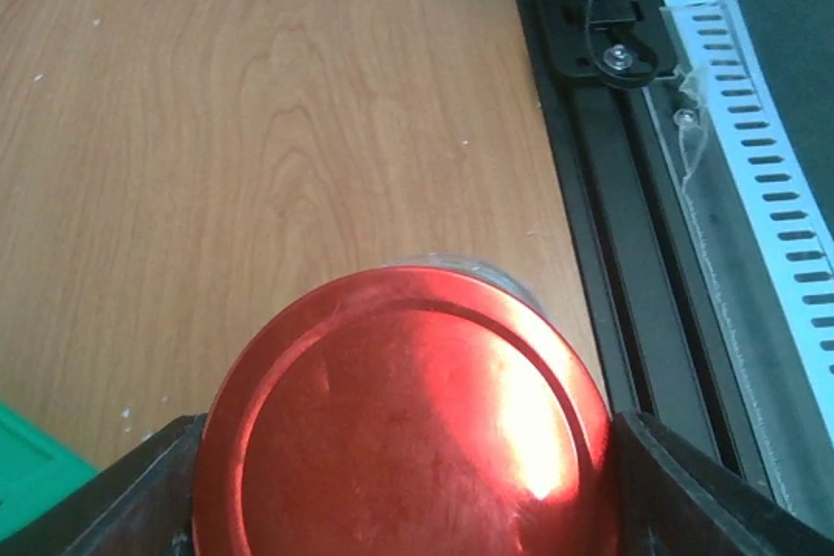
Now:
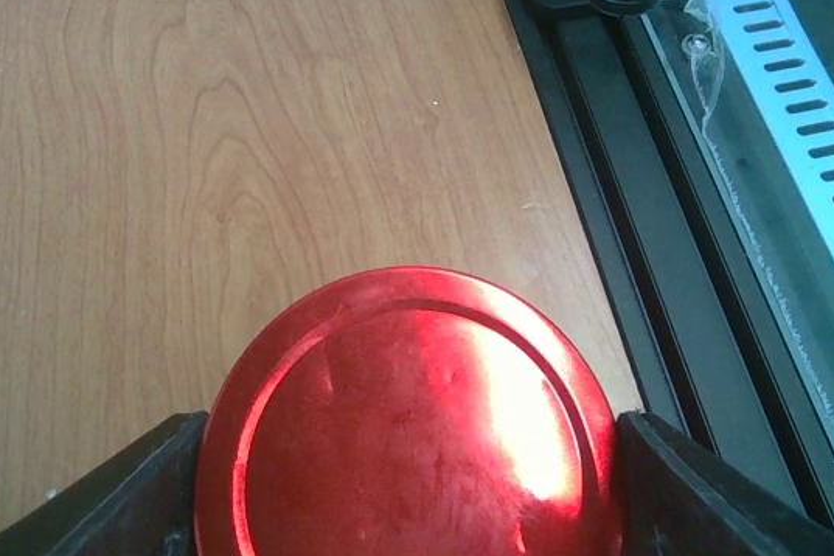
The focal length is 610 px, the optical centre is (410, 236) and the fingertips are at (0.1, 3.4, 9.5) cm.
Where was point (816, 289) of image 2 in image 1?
[762, 325]
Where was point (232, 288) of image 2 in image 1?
[285, 270]
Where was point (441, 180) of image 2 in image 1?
[463, 204]
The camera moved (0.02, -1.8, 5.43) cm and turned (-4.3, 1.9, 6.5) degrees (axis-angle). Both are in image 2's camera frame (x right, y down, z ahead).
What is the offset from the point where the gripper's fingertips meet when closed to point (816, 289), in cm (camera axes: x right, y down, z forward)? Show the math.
Match in image 1: (762, 325)
Lens distortion: small
Without the rotation = (762, 325) rotated by (4.3, -1.9, -6.5) degrees = (739, 239)
Parallax in x = 739 - 816 = -77 px
Pixels from centre = 739 - 410 = 329 px
Depth = (focal length * move right - pixels from centre * move ahead) / parallax = (610 * 0.02 - 329 * 5.43) / (-77) = (12.2 - 1786.47) / (-77) = -1774.27 / (-77) = 23.0 cm
Right of the camera ~ 15.5 cm
Down from the camera ~ 2.1 cm
From the fingertips = (right, down, depth) - fingertips = (15.5, 2.1, 23.0) - (0.1, 3.4, 9.5) = (15.4, -1.3, 13.5) cm
Is that point where the fingertips would close? no
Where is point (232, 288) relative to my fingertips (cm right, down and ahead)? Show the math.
Match in image 1: (285, 270)
Lens distortion: small
Without the rotation = (285, 270) rotated by (4.3, -1.9, -6.5) degrees = (266, 240)
Parallax in y = 240 - 288 = -48 px
Pixels from centre = 240 - 236 = 4 px
Depth = (focal length * move down - pixels from centre * move ahead) / parallax = (610 * (-1.8) - 4 * 5.43) / (-48) = (-1098 - 21.72) / (-48) = -1119.72 / (-48) = 23.3 cm
Right of the camera = (x - centre x) * depth / focal length = (232 - 410) * 23.3 / 610 = -6.8 cm
Down from the camera = (y - centre y) * depth / focal length = (288 - 236) * 23.3 / 610 = 2.0 cm
From the fingertips = (right, down, depth) - fingertips = (-6.8, 2.0, 23.3) - (0.1, 3.4, 9.5) = (-6.9, -1.4, 13.8) cm
Is that point where the fingertips would close? no
